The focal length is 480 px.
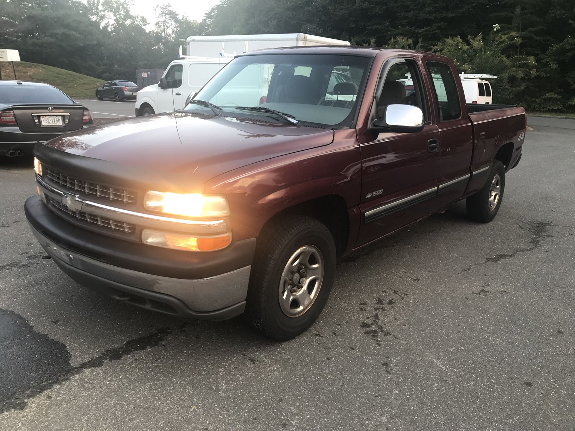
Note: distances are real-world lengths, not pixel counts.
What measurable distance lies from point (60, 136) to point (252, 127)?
4.44 feet

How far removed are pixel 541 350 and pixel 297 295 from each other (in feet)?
5.22

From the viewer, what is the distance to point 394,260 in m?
4.48

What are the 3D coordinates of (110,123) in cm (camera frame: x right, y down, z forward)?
(-127, -66, 341)

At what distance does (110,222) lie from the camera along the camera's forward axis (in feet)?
8.32

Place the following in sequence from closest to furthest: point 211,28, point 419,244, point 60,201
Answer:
point 60,201, point 419,244, point 211,28

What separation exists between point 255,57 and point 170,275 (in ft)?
8.09

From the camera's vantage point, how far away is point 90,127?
3.35 m

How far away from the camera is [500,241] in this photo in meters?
5.12

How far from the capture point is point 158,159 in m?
2.54

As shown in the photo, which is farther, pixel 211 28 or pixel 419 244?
pixel 211 28

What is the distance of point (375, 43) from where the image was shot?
122 ft

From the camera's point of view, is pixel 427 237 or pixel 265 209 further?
pixel 427 237

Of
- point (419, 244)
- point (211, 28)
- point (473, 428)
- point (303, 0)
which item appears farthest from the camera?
point (211, 28)

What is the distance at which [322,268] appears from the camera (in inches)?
123

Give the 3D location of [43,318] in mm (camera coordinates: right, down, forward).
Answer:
(-1606, 675, 3125)

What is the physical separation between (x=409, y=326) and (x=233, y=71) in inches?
101

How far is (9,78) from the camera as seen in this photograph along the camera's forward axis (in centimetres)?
3369

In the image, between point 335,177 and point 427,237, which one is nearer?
point 335,177

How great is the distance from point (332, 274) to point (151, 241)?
1.30 metres

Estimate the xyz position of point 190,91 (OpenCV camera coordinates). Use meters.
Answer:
(-2.79, -3.57, 13.63)

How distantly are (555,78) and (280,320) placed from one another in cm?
3123

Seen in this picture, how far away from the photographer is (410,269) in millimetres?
4281
